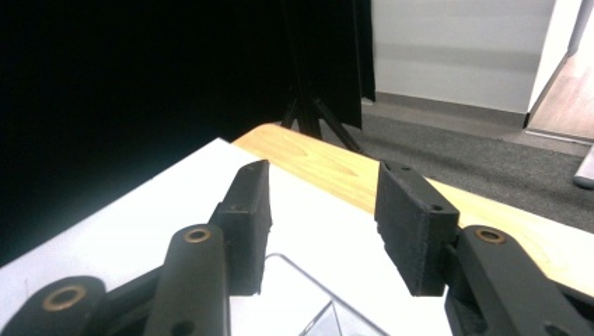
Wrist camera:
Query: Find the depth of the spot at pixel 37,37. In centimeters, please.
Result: 67.7 cm
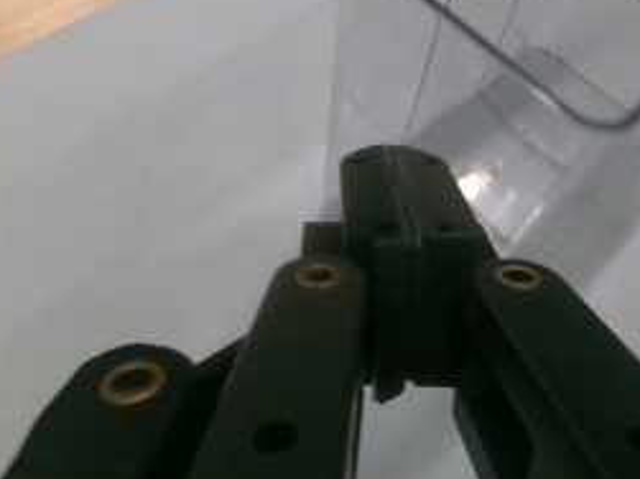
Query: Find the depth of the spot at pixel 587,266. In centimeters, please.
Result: 18.2 cm
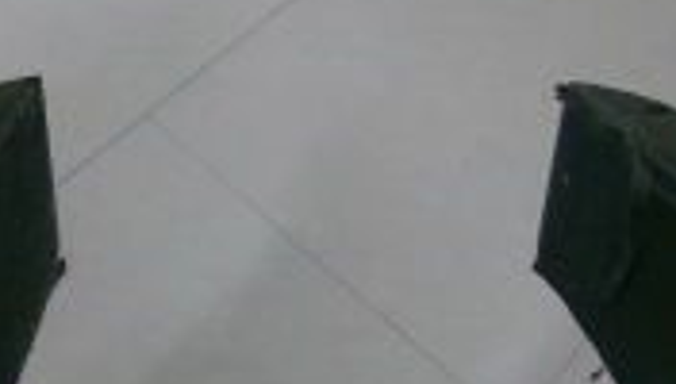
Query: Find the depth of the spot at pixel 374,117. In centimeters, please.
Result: 17.8 cm
